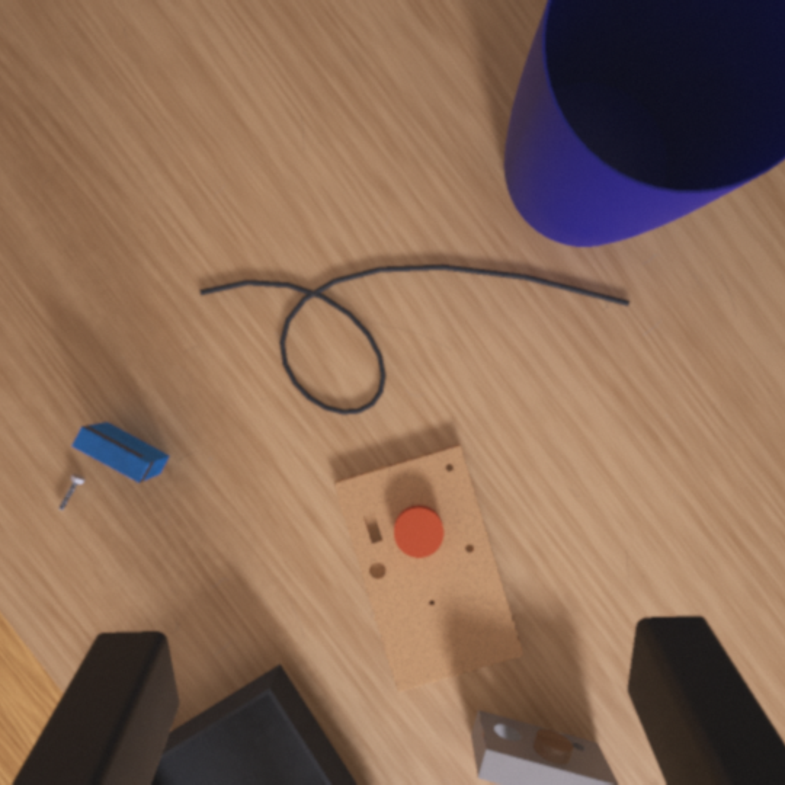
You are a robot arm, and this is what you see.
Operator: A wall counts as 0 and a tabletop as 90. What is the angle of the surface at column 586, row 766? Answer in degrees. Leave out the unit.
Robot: 0
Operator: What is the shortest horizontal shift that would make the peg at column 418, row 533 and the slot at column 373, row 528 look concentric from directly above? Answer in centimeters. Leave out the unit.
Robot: 3
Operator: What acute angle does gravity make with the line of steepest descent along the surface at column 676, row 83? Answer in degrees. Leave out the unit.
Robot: 5
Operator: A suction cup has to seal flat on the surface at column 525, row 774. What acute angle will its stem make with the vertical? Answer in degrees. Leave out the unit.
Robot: 0
